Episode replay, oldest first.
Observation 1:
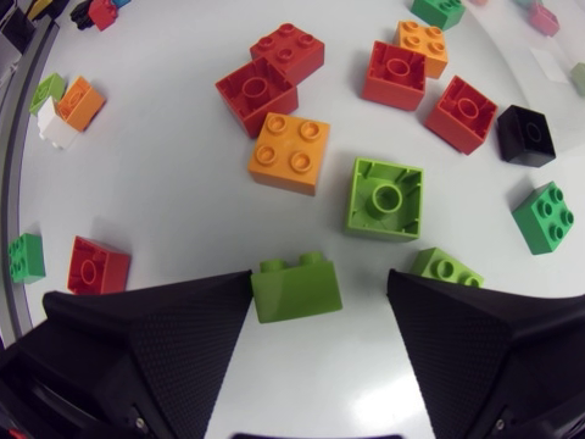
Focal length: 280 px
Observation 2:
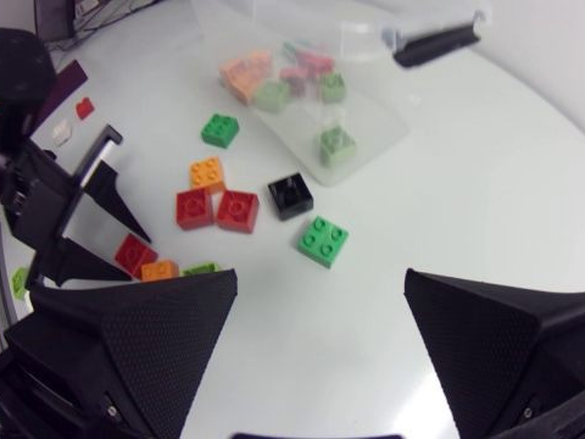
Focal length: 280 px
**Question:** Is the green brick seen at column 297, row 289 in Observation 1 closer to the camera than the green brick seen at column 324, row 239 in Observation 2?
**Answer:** Yes

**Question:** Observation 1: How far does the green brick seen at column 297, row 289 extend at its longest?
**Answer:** 3.1 centimetres

